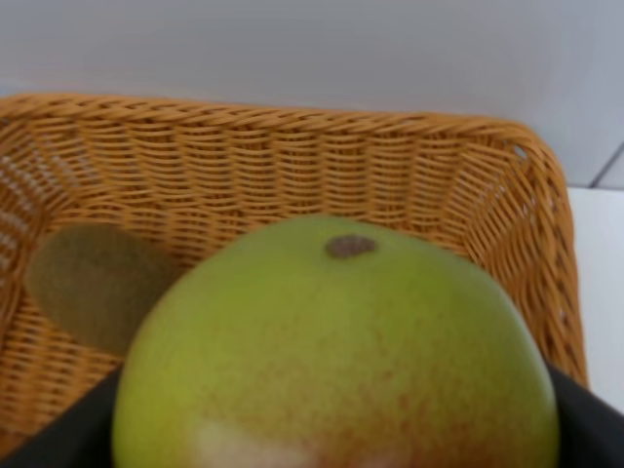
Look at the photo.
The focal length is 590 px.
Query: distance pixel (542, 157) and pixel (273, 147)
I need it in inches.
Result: 5.2 inches.
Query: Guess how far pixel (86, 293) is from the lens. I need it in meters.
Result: 0.265 meters.
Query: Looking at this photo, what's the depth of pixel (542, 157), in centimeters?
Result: 28.0 centimeters.
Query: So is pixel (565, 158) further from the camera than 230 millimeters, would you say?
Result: Yes.
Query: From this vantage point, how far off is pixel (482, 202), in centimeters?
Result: 31.1 centimeters.
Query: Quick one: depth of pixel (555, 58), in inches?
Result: 10.6 inches.
